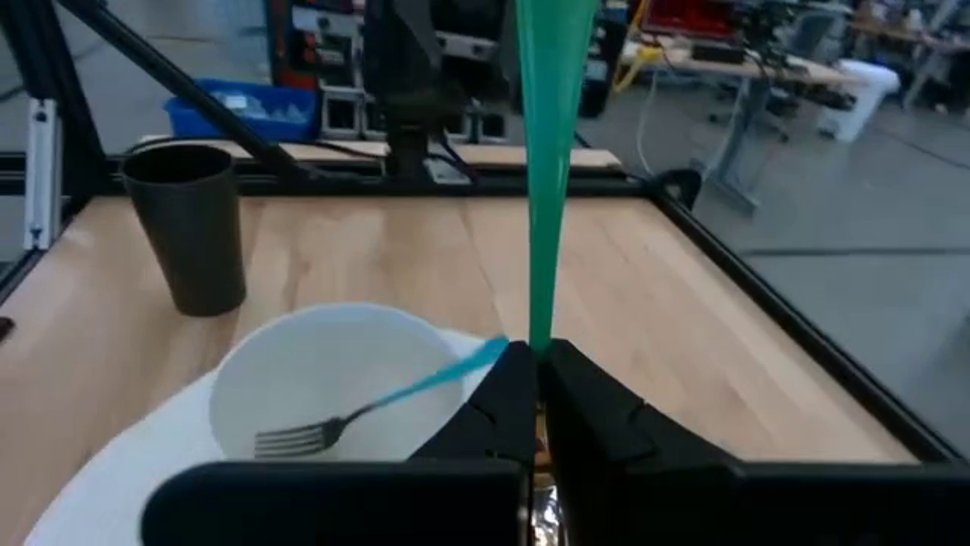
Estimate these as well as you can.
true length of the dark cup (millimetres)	142
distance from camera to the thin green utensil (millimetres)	86
